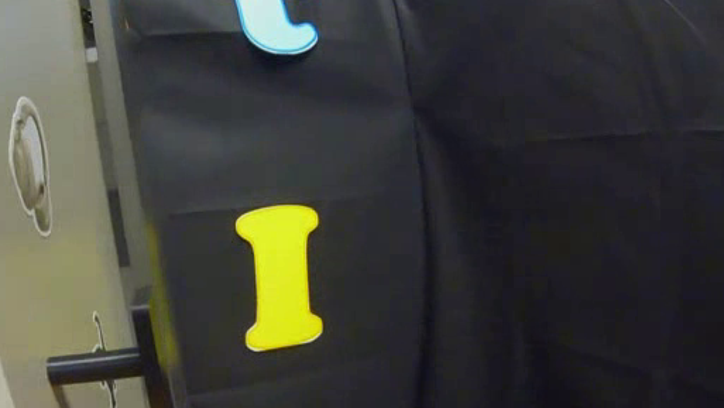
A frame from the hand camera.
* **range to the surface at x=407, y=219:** 94.7 centimeters
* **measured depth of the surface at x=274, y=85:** 83.4 centimeters
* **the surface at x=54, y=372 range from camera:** 9.1 centimeters
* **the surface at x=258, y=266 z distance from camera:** 79.7 centimeters
